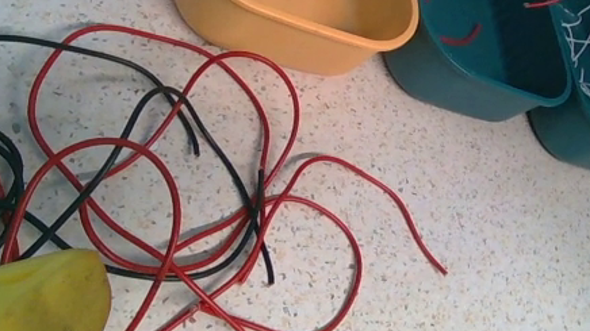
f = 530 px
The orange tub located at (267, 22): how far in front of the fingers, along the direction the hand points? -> 8.5 inches.
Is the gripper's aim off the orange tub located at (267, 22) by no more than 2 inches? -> Nope.
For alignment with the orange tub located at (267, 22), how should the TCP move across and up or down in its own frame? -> Left 2.3 inches / down 1.2 inches.
